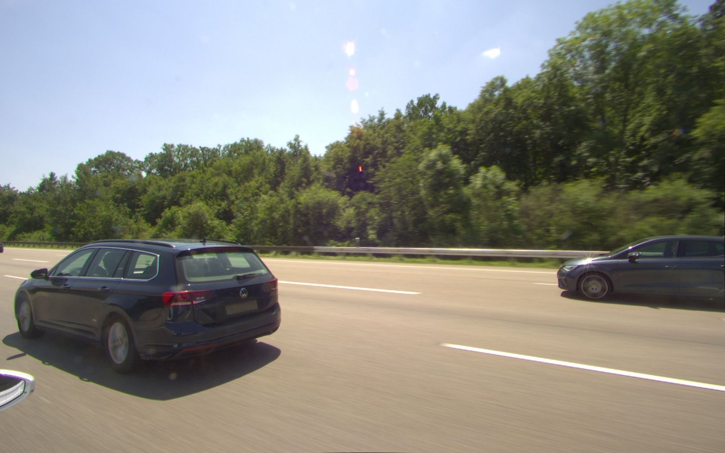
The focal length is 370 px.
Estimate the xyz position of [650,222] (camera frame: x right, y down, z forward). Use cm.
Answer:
(1507, -55, 1945)

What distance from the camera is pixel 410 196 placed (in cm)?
2741

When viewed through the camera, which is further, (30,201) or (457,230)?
(30,201)

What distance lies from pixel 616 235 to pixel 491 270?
8960mm

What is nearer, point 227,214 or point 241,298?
point 241,298

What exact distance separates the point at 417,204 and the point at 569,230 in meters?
9.60

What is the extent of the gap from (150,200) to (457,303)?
244 feet

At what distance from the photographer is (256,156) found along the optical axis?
60.5m

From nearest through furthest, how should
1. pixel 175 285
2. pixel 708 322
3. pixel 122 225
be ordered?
pixel 175 285, pixel 708 322, pixel 122 225

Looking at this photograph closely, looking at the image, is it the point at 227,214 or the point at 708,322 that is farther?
the point at 227,214

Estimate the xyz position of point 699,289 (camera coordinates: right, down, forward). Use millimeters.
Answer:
(6775, 1091, 7463)

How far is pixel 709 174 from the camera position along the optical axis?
74.0ft

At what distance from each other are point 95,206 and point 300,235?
41.4 m

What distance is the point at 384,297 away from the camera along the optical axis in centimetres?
908

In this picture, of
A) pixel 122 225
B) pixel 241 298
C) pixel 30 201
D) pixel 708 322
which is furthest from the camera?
pixel 30 201

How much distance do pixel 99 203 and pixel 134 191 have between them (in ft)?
66.0

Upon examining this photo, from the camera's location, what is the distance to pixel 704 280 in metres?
7.42

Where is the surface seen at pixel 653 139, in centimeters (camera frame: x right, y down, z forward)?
(2590, -809, 3310)

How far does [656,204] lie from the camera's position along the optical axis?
65.5 ft

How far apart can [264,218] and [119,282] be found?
30.4 meters

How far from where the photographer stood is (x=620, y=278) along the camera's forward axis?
811 cm

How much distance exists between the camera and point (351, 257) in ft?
77.3

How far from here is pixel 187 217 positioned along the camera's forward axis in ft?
129
